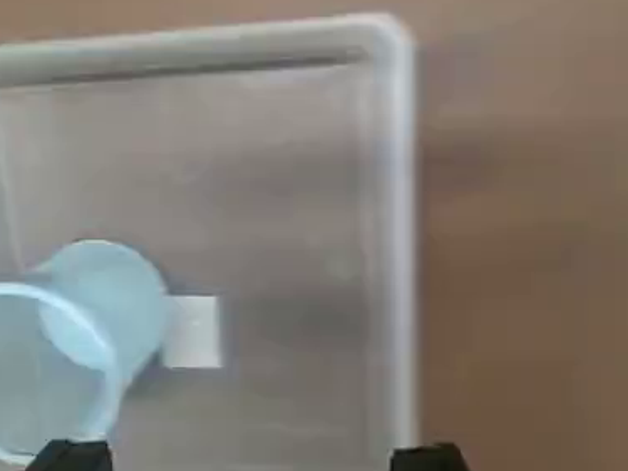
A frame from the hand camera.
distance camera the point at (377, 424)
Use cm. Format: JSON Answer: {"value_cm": 38.9}
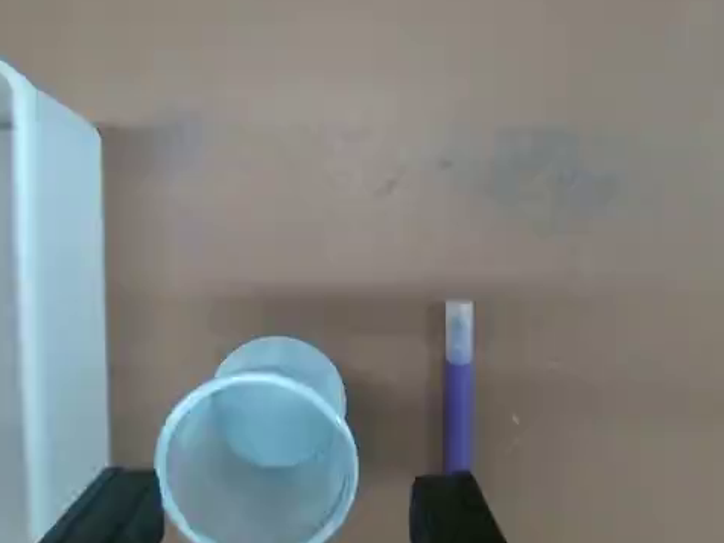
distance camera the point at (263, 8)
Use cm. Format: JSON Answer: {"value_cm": 33.0}
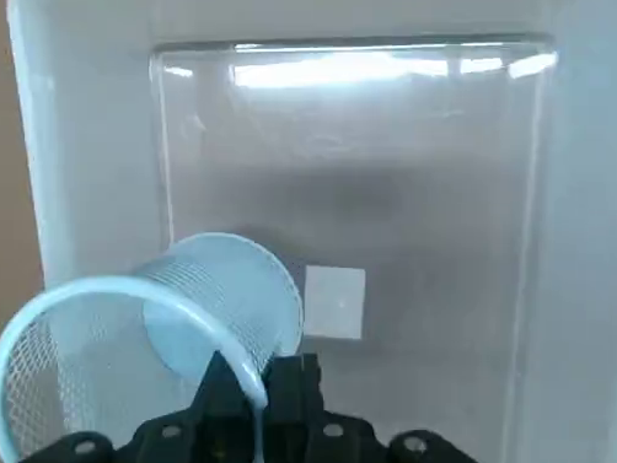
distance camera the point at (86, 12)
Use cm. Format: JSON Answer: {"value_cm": 18.8}
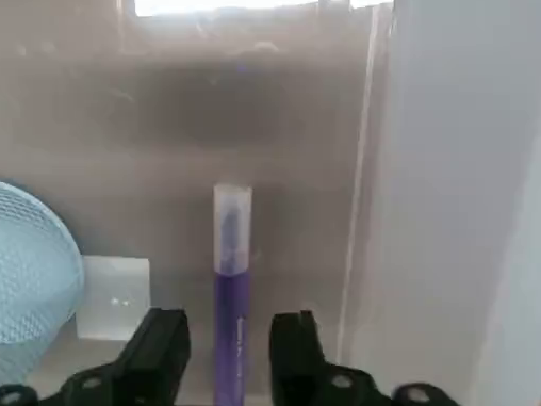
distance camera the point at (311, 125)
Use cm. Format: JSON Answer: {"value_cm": 16.6}
